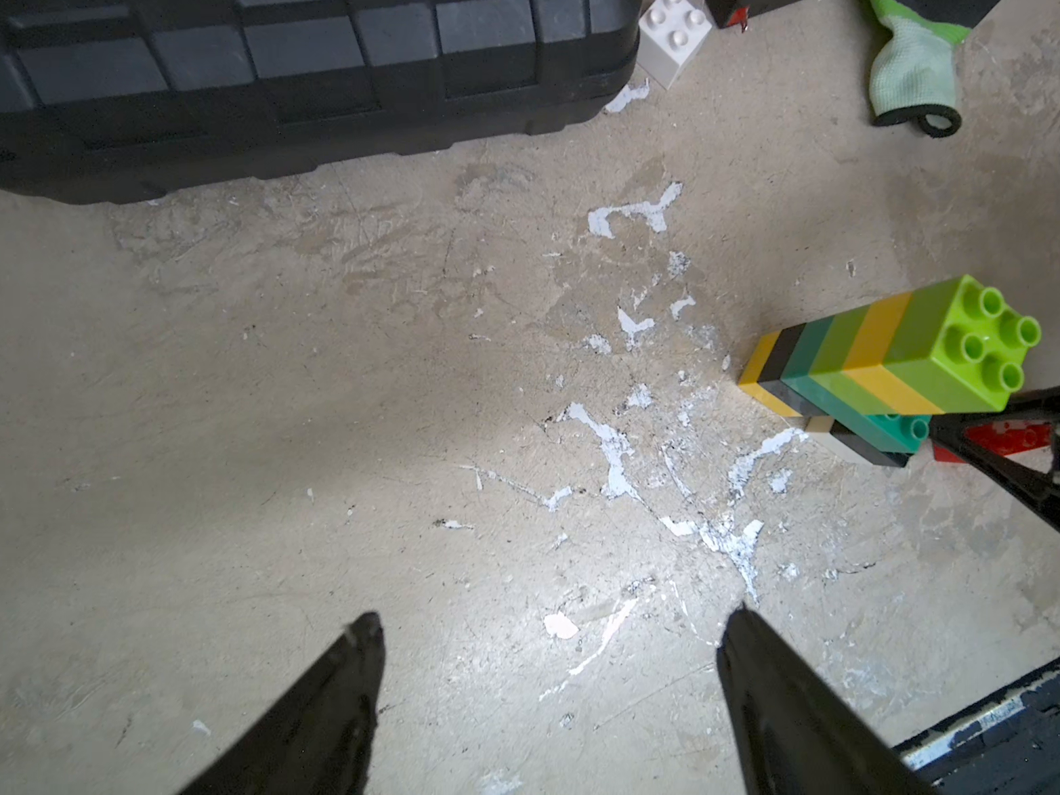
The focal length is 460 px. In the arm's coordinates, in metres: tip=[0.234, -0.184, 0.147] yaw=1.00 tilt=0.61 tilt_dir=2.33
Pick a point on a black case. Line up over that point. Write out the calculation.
Black case: at (119, 91)
Spot straight below the gripper: (518, 522)
Error right in the picture ≈ -0.141 m
Error up in the picture ≈ 0.148 m
Picture right, in the arm's axes = (cos(yaw), sin(yaw)) = (cos(1.00), sin(1.00)) = (0.540, 0.841)
Picture up, in the arm's axes = (-sin(yaw), cos(yaw)) = (-0.841, 0.540)
Move = error right · picture right + error up · picture up = -0.141 · (0.540, 0.841) + 0.148 · (-0.841, 0.540) = (-0.201, -0.039) m
Goal = tip + move = (0.234, -0.184) + (-0.201, -0.039) = (0.033, -0.223) m
Distance to move = √((-0.201)² + (-0.039)²) = 0.205 m
Lined up to begin with (within 0.02 m)? 0.205 ≥ 0.02, so no
